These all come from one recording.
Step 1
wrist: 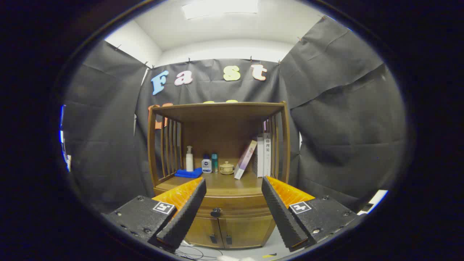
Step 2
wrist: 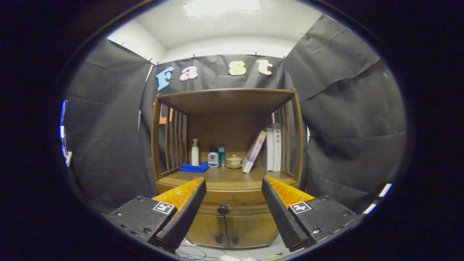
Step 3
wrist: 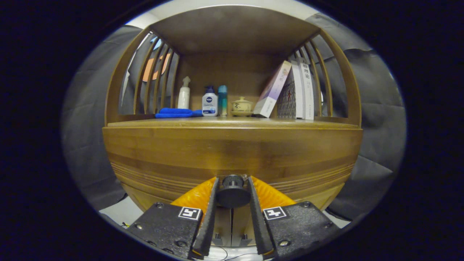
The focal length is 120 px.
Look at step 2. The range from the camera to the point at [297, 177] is 355 millimeters.
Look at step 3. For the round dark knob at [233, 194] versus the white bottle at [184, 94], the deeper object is the white bottle.
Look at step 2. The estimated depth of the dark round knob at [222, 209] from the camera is 322 millimeters.
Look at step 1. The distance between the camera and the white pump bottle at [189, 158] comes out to 674 millimeters.
